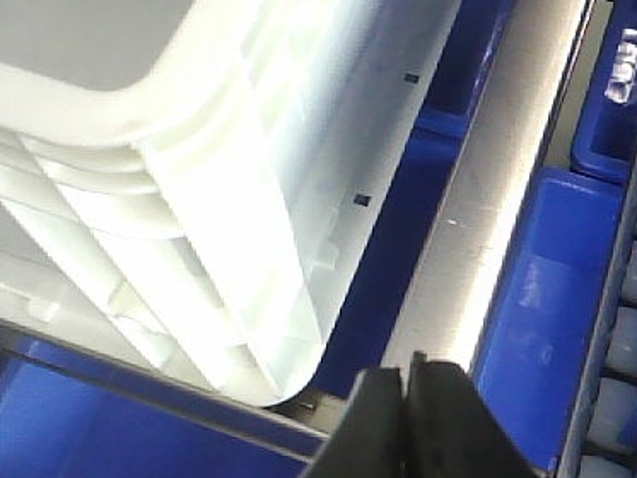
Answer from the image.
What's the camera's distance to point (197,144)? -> 20.4 centimetres
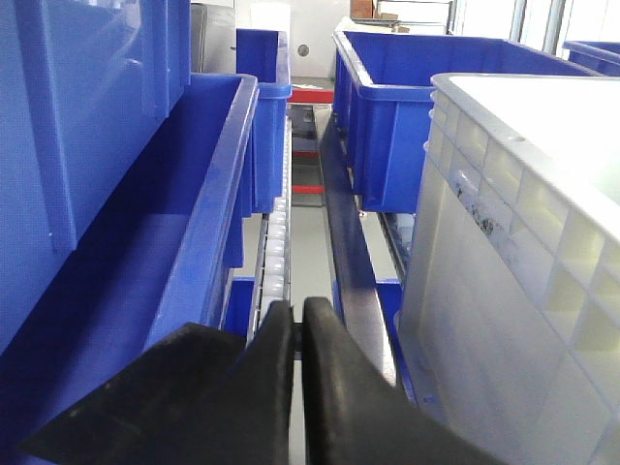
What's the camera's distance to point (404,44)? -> 96.5 centimetres
